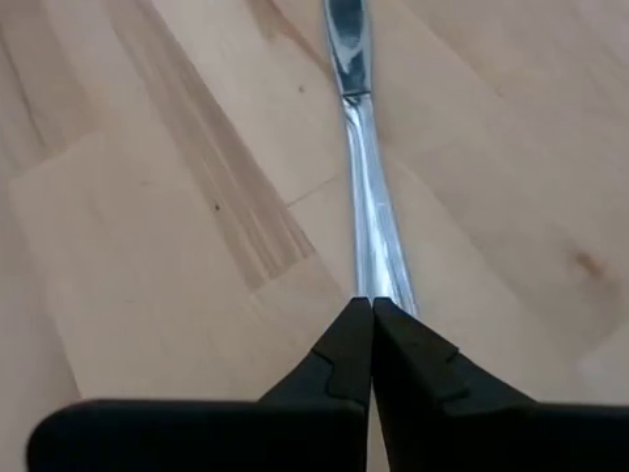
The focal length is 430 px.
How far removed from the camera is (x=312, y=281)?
0.473ft

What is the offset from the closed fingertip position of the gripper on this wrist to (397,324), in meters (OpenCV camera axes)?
(0.002, -0.001, -0.024)

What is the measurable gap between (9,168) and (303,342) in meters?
0.150

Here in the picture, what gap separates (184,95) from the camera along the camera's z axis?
0.184m

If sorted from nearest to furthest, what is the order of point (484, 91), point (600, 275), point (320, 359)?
1. point (320, 359)
2. point (600, 275)
3. point (484, 91)

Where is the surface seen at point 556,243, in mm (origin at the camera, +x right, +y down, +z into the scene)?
(80, 2, 136)

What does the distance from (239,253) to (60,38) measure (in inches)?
6.09

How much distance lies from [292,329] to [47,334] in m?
0.089

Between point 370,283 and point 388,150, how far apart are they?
2.07 inches

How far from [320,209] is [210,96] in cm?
7.4

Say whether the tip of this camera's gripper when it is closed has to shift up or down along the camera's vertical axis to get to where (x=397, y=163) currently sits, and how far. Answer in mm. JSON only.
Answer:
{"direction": "up", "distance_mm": 46}

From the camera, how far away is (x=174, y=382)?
139 millimetres

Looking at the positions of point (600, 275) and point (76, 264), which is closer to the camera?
point (600, 275)

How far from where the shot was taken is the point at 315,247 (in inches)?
5.86

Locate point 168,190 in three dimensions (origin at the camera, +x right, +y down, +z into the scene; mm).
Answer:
(-57, -18, 167)

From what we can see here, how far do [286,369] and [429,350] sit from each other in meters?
0.072

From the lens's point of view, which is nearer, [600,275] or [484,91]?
[600,275]

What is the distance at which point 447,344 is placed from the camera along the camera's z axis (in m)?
0.076

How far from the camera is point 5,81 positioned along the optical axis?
0.206 metres

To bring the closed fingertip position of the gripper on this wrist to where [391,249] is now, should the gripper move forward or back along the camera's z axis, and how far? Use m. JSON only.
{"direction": "forward", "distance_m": 0.034}

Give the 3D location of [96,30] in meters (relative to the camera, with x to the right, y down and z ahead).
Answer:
(-0.107, -0.100, 0.209)

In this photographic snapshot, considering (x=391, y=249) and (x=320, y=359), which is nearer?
(x=320, y=359)

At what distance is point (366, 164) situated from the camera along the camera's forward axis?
15.5 cm

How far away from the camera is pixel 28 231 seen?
0.171m

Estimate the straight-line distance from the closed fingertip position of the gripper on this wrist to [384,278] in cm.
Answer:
3.2

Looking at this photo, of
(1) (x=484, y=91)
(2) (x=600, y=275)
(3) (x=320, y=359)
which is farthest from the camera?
(1) (x=484, y=91)

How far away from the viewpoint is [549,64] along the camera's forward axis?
0.161 meters
